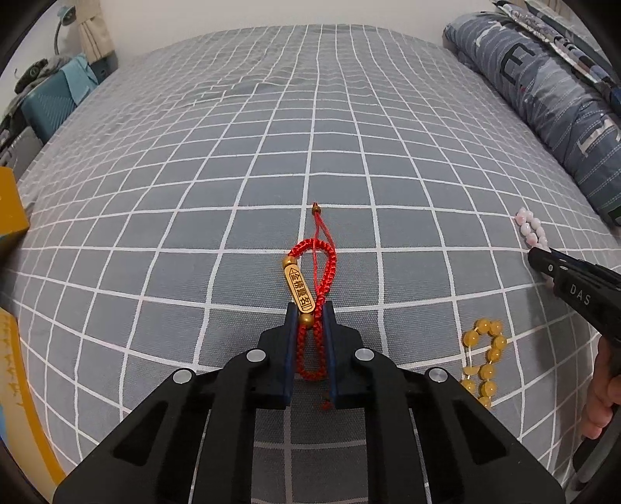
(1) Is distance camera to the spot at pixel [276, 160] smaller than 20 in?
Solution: Yes.
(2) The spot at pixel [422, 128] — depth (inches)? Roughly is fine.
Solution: 10 in.
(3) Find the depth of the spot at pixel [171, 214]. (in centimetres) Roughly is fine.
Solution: 16 cm.
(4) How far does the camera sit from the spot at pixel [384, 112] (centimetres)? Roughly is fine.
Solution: 28 cm.
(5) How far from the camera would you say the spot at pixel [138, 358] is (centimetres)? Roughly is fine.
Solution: 10 cm.
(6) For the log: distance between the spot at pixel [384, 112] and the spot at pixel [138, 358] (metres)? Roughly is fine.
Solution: 0.37 m.
